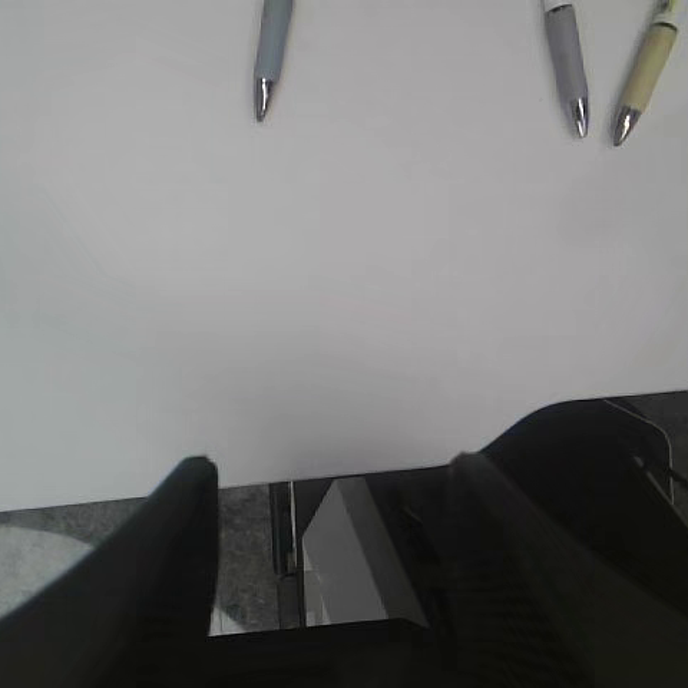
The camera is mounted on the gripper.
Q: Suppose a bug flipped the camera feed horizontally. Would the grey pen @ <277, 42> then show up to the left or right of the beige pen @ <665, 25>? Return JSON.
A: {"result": "right"}
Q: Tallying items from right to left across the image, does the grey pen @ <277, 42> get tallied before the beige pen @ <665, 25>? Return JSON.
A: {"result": "no"}
